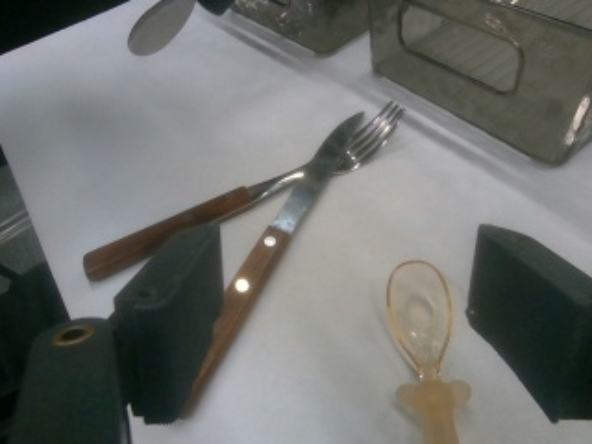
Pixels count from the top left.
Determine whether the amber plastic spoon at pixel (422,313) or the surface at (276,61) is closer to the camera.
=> the amber plastic spoon at pixel (422,313)
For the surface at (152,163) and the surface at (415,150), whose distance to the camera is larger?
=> the surface at (152,163)
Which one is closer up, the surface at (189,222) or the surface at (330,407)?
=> the surface at (330,407)
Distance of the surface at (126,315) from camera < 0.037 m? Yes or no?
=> no
